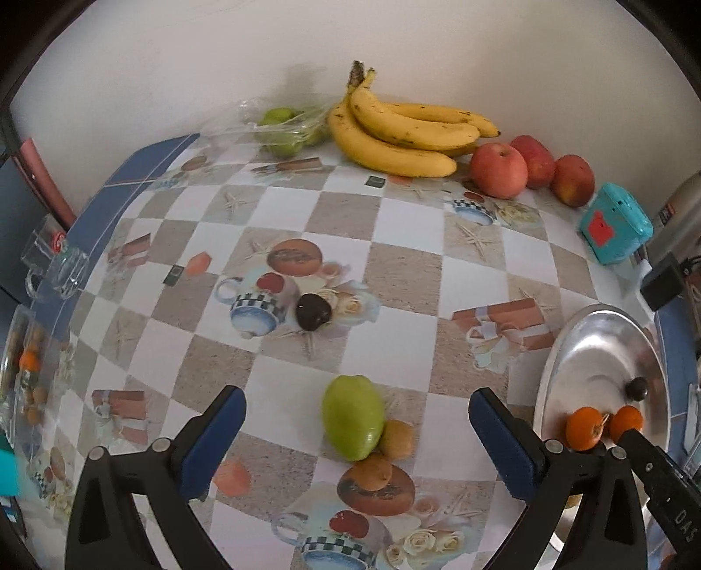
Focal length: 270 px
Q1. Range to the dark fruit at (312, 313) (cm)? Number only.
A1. 19.3

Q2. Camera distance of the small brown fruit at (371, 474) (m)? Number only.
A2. 0.140

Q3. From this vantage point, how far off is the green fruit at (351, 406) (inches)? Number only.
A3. 5.8

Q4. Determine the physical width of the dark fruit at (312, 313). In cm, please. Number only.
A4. 2.6

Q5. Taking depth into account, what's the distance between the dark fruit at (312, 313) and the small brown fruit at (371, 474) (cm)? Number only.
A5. 11.6

